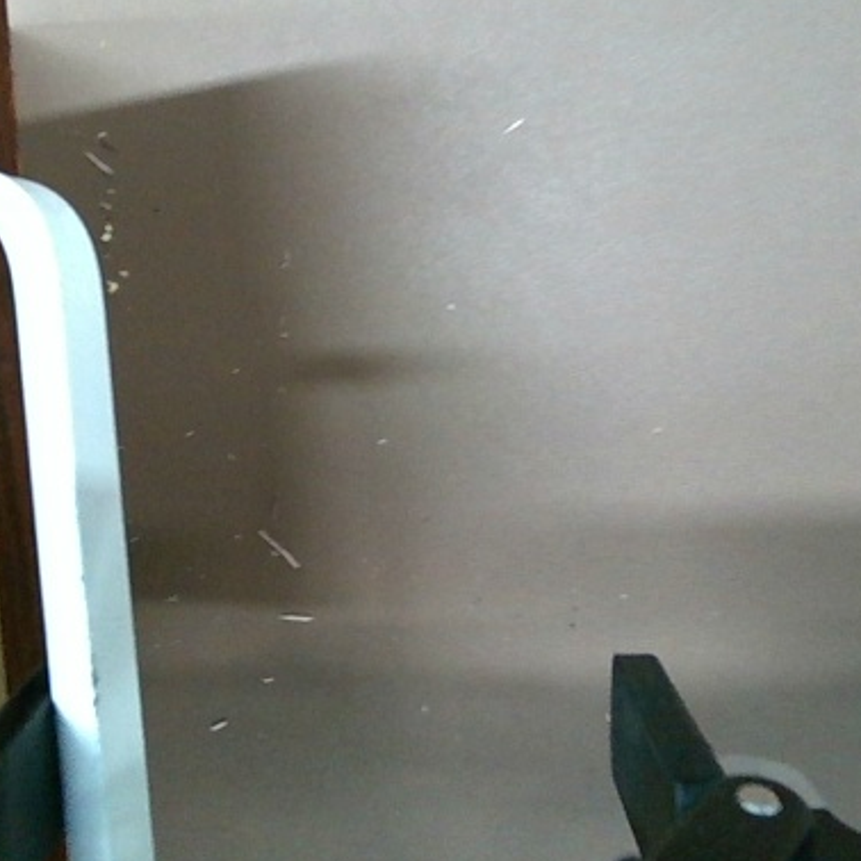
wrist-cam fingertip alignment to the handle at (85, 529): 3.8 cm to the left, 3.9 cm up
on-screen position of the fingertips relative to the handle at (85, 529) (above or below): below
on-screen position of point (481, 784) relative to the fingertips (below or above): below
